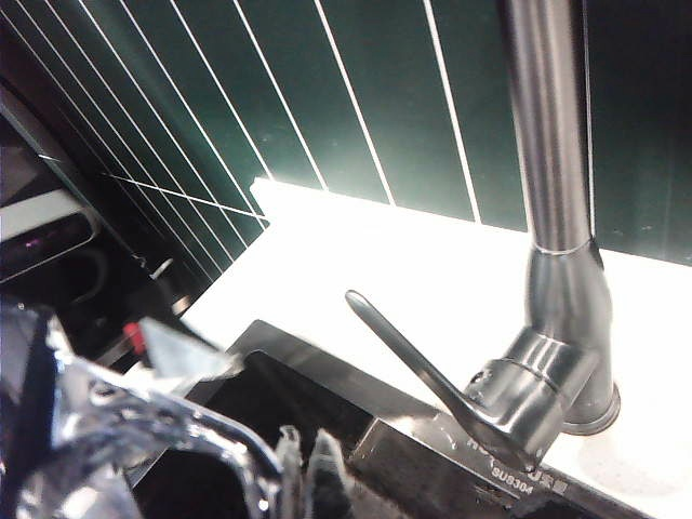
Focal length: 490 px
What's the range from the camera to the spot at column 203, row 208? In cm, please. around 68.7 cm
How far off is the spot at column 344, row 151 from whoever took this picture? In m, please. around 0.399 m
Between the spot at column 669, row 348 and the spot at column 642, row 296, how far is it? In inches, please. around 1.6 in
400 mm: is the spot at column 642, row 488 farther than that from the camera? no
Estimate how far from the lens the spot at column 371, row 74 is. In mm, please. around 320 mm
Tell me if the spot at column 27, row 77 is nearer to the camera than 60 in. yes
